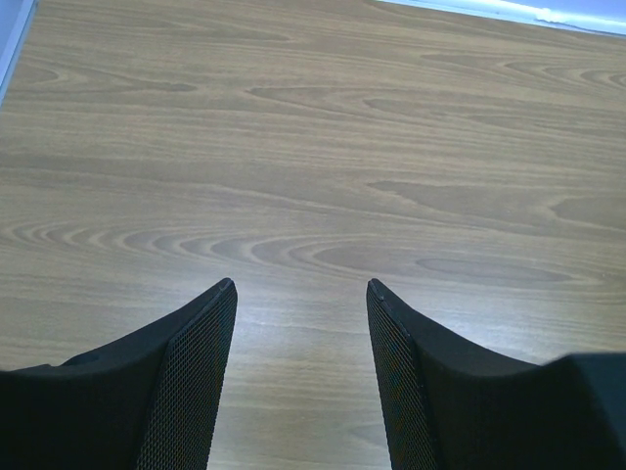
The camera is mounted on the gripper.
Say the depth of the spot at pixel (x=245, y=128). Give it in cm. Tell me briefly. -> It's roughly 37.9 cm from the lens.
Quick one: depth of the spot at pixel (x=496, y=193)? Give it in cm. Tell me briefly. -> Estimated at 38.4 cm.
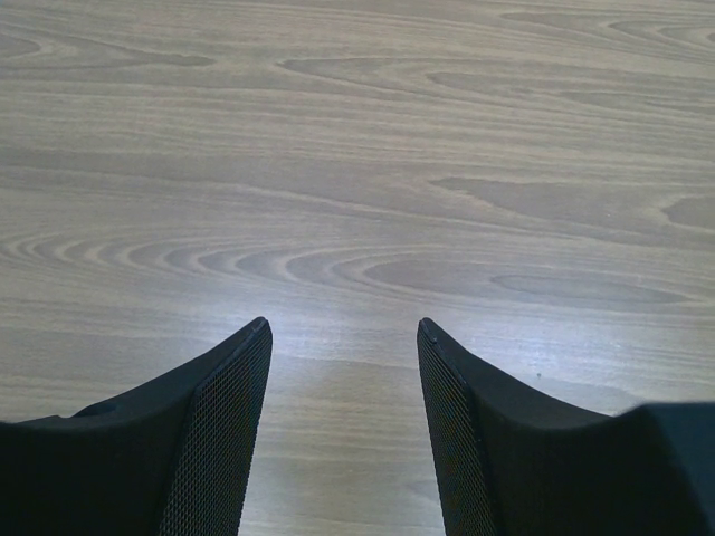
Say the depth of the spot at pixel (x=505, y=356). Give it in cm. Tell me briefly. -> It's roughly 31.5 cm from the lens.
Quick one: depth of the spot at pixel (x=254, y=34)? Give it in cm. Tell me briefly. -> Estimated at 35.7 cm.
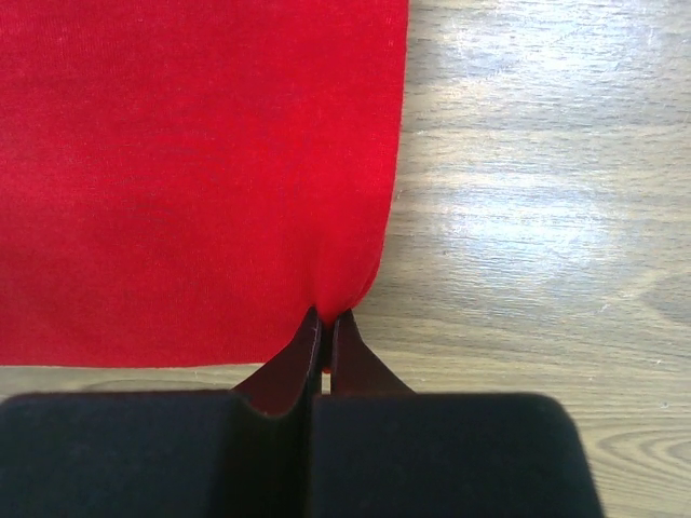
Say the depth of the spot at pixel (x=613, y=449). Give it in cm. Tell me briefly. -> It's roughly 17.0 cm from the lens.
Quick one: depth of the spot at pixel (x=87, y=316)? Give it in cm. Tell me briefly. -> Estimated at 15.3 cm.
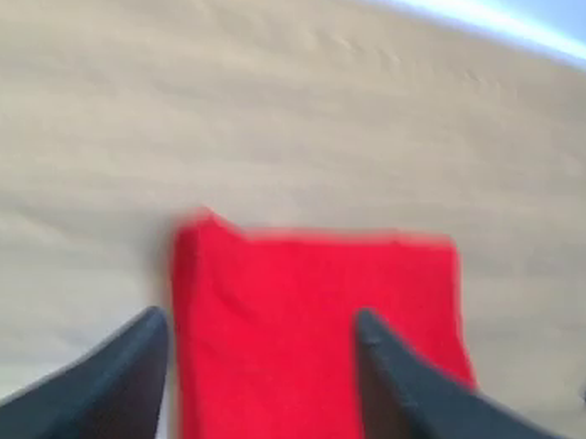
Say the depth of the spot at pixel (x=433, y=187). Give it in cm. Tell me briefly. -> It's roughly 54.4 cm from the lens.
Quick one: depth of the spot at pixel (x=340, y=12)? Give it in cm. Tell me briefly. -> Estimated at 56.0 cm.
